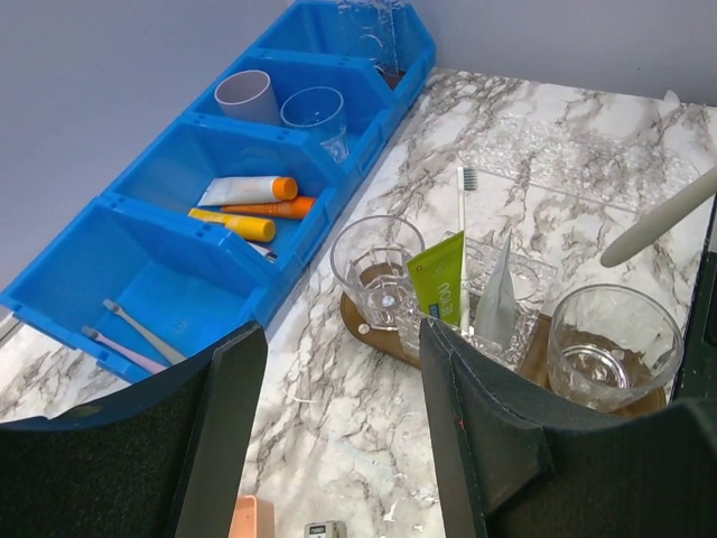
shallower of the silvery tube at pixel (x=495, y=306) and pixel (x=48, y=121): the silvery tube at pixel (x=495, y=306)
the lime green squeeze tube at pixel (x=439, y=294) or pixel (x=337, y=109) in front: the lime green squeeze tube at pixel (x=439, y=294)
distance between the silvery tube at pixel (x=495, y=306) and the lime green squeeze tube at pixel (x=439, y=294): 5cm
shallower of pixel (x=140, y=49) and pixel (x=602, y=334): pixel (x=602, y=334)
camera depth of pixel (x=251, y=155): 56cm
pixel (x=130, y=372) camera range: 37cm
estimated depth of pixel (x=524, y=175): 56cm
